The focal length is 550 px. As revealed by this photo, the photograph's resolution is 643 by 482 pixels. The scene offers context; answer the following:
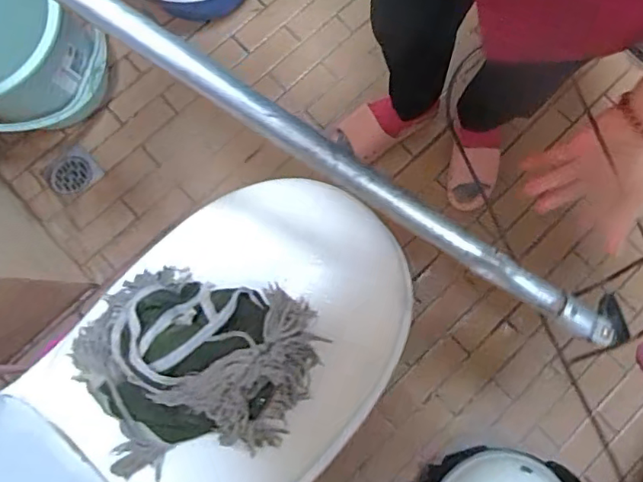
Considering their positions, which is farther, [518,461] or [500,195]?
[500,195]

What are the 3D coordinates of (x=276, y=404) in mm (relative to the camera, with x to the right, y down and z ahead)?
(-43, 172, 624)

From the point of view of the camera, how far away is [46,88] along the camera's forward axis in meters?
1.052

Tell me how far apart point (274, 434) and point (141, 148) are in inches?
29.62

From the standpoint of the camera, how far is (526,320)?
41.72 inches

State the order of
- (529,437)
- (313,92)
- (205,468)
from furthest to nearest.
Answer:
1. (313,92)
2. (529,437)
3. (205,468)

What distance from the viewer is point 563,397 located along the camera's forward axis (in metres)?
1.043

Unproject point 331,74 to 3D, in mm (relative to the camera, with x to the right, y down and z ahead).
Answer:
(26, -362, 1162)

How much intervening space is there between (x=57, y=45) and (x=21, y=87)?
0.095 meters

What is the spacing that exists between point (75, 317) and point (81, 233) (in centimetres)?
17.1

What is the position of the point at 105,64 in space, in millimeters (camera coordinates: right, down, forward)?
(-423, -358, 1139)

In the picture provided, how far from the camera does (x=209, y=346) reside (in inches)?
23.01

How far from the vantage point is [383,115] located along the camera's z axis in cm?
112.7

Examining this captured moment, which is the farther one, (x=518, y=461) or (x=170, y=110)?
(x=170, y=110)

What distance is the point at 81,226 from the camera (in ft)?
3.827

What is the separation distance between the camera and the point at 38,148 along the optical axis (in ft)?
3.999

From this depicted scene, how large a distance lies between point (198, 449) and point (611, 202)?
907mm

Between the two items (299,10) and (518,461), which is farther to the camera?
(299,10)

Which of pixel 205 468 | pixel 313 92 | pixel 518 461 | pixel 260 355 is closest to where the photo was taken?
pixel 260 355

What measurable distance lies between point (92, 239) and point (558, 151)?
0.958 meters

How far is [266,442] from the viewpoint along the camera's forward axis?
2.191 ft

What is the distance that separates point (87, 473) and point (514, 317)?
74.2cm

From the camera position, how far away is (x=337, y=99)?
113.9cm
